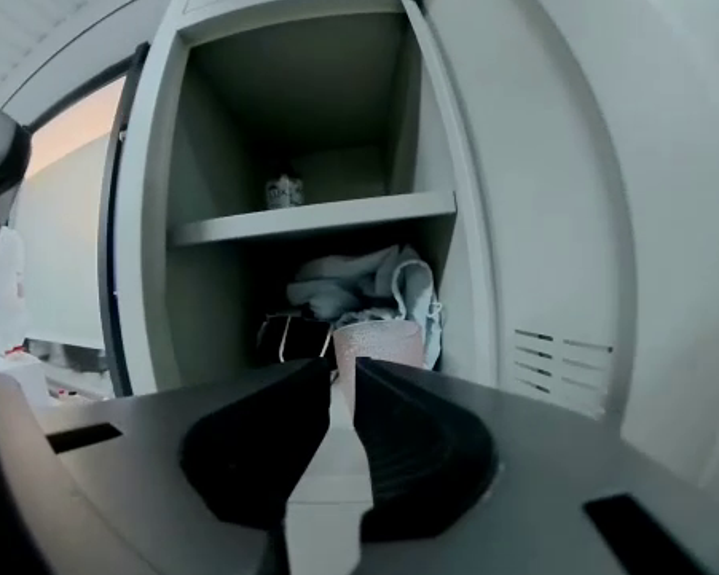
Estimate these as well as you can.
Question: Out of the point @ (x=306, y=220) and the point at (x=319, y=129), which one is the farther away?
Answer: point at (x=319, y=129)

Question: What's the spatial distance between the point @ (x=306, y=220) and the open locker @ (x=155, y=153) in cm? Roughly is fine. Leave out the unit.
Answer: 15

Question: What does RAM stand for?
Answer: Random access memory

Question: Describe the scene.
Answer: A gripper with dark fingers points toward an open, pale cabinet or locker. A small patterned item sits in the upper compartment, while the lower one holds crumpled light-coloured fabric, a dark item and a pale pinkish object. A pale panel with vent slots is on the right.

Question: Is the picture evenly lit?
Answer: No, the inside of the compartments is much darker than the pale surfaces around them.

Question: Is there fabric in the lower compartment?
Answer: Yes, there is crumpled light-coloured fabric in it.

